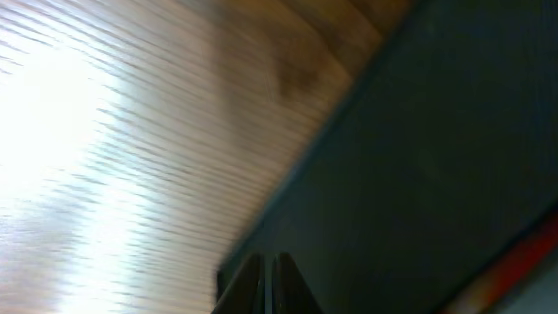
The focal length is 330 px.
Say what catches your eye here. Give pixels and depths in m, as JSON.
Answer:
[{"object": "dark box wall", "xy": [445, 154], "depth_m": 0.086}]

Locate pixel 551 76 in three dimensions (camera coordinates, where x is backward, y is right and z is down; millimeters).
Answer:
(-73, 60, -18)

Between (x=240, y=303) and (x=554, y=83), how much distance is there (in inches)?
3.19

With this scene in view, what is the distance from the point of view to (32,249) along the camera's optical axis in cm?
13.2

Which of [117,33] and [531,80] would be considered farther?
[117,33]

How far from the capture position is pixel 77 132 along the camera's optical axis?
113mm

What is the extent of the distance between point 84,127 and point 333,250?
9.6 cm

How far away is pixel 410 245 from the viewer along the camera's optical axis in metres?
0.08

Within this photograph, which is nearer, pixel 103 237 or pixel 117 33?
pixel 117 33

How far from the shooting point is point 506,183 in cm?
7.1

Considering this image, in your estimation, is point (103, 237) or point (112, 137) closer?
point (112, 137)

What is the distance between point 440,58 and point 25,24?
0.415 feet

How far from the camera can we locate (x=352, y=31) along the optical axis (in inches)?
4.68

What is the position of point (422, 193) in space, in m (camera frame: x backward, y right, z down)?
(-0.087, 0.038, 0.010)

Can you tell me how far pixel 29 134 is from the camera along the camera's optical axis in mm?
109

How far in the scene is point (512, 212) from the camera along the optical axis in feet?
0.22

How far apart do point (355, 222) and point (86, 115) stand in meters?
0.10

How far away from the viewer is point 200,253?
0.16 m
